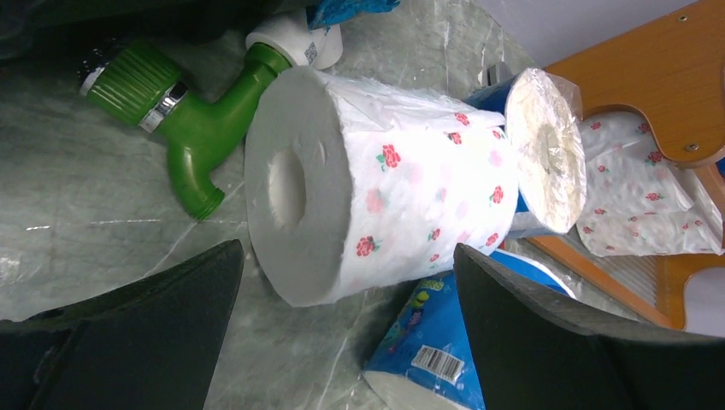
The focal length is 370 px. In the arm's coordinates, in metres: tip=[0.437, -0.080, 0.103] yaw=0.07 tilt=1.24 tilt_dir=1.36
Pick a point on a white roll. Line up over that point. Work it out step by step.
White roll: pixel (381, 181)
Spot straight below the gripper: (346, 250)
Error right in the picture ~ 0.002 m
Error up in the picture ~ 0.025 m
Picture right, in the arm's axes = (cos(yaw), sin(yaw)) = (cos(0.07), sin(0.07)) = (0.998, 0.070)
Picture up, in the arm's axes = (-sin(yaw), cos(yaw)) = (-0.070, 0.998)
Move = error right * picture right + error up * picture up = 0.002 * (0.998, 0.070) + 0.025 * (-0.070, 0.998) = (0.000, 0.025) m
Goal = tip + move = (0.437, -0.080) + (0.000, 0.025) = (0.437, -0.055) m
Distance to move = sqrt(0.000**2 + 0.025**2) = 0.025 m
Lined up before moving (within 0.02 m)? 0.025 >= 0.02, so no
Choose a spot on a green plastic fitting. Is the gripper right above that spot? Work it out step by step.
Green plastic fitting: pixel (134, 87)
Spot straight below the gripper: (346, 250)
Error right in the picture ~ -0.078 m
Error up in the picture ~ 0.069 m
Picture right, in the arm's axes = (cos(yaw), sin(yaw)) = (cos(0.07), sin(0.07)) = (0.998, 0.070)
Picture up, in the arm's axes = (-sin(yaw), cos(yaw)) = (-0.070, 0.998)
Move = error right * picture right + error up * picture up = -0.078 * (0.998, 0.070) + 0.069 * (-0.070, 0.998) = (-0.083, 0.063) m
Goal = tip + move = (0.437, -0.080) + (-0.083, 0.063) = (0.354, -0.017) m
Distance to move = sqrt((-0.083)**2 + 0.063**2) = 0.104 m
Lined up (within 0.02 m)? 0.104 >= 0.02, so no
